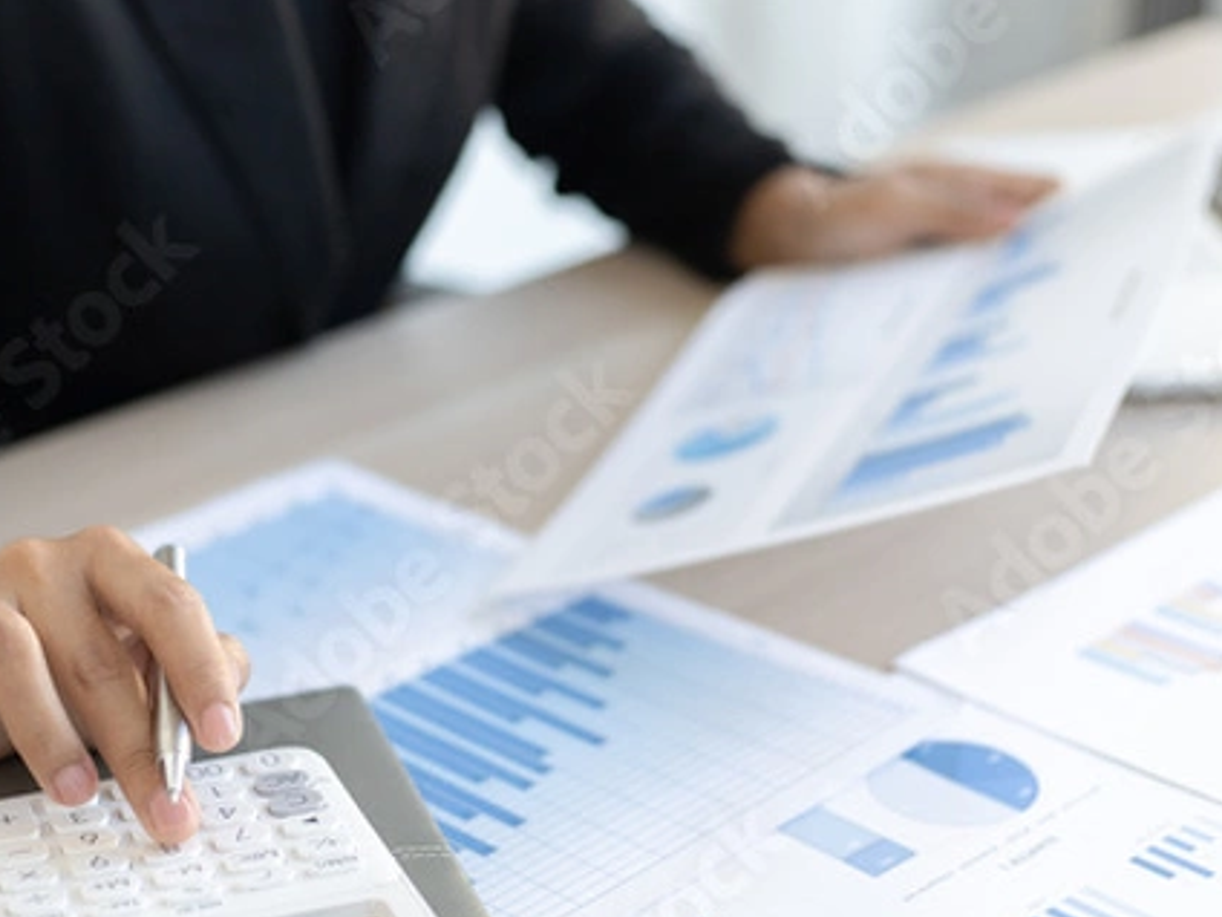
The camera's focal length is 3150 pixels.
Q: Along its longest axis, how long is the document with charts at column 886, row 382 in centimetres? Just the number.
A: 27.8
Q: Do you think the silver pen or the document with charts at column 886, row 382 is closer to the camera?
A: silver pen
